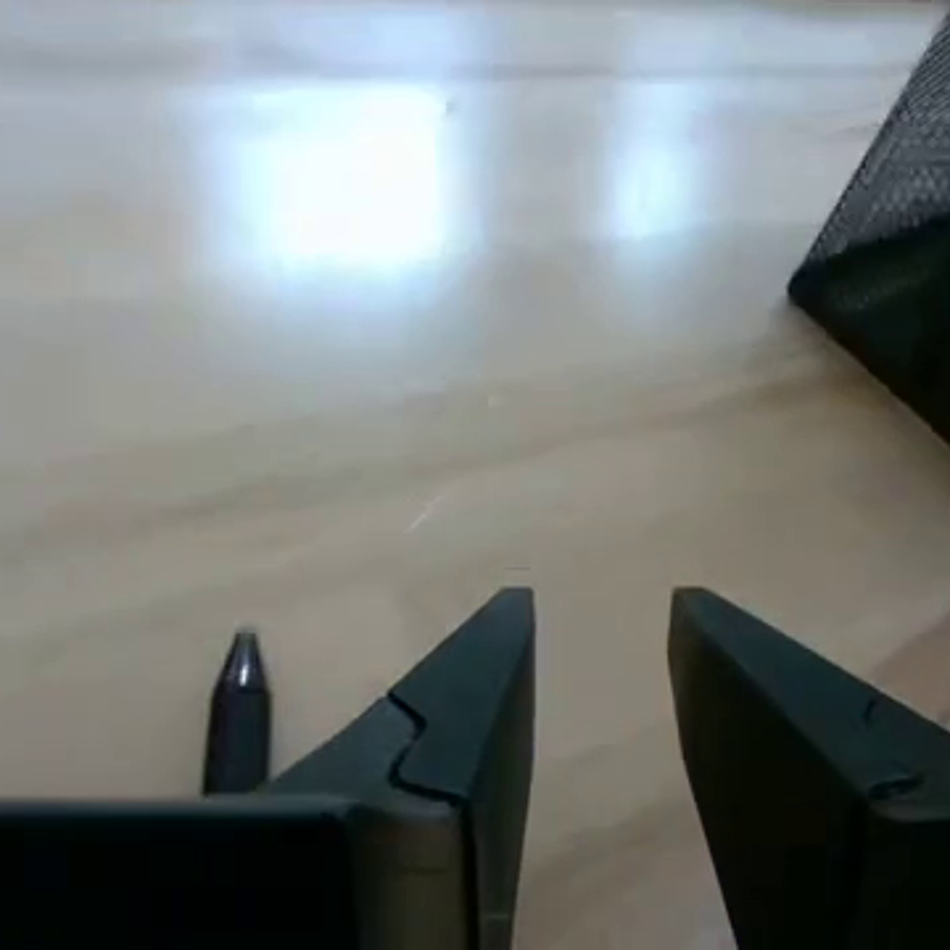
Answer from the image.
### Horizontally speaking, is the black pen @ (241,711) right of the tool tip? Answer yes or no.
No

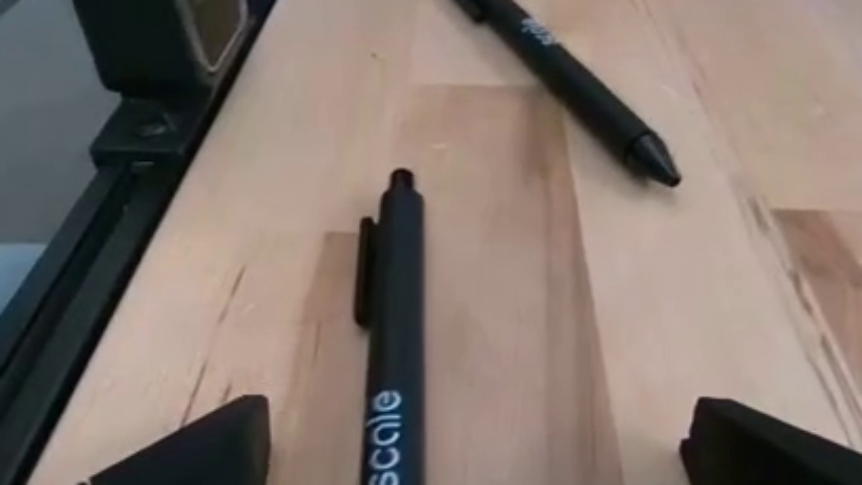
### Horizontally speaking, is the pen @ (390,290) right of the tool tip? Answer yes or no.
No

